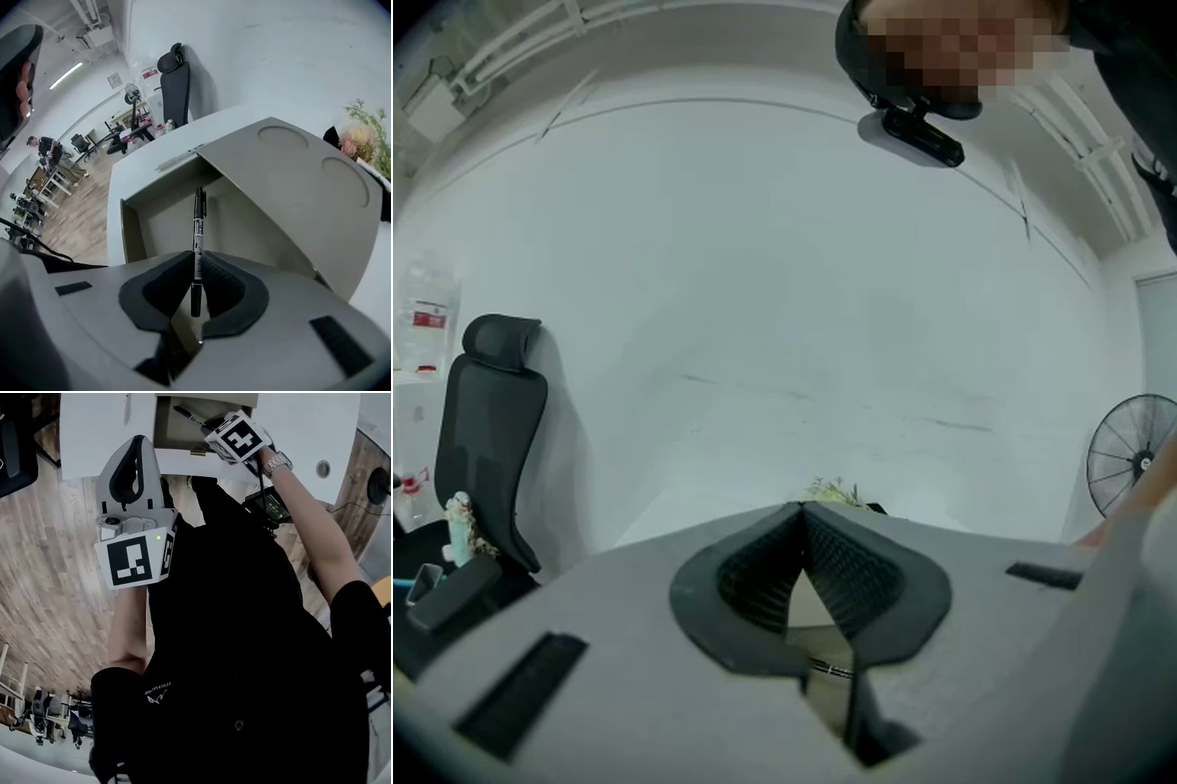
the depth at the spot at (x=931, y=478)? [millimeters] Tell me briefly.
About 645 mm.
Measure the spot at (x=931, y=478) to the spot at (x=761, y=473), straight line. [millimeters] Tell me briefly.
Around 545 mm, point to point.
How far is the spot at (x=628, y=285) from where the picture was taken? [millimeters] Tell me briefly.
548 mm or so.
Are the camera and the spot at (x=854, y=409) less than 300 mm apart?
no
Checking: how far is the spot at (x=597, y=325) from my camera right now? [millimeters] Tell me briefly.
Looks like 545 mm.
How far off is the spot at (x=821, y=401) from whoever took this picture? [millimeters] Tell me briefly.
Somewhere near 610 mm.
Does the gap between the lens and the spot at (x=711, y=409) exceed 400 mm?
yes
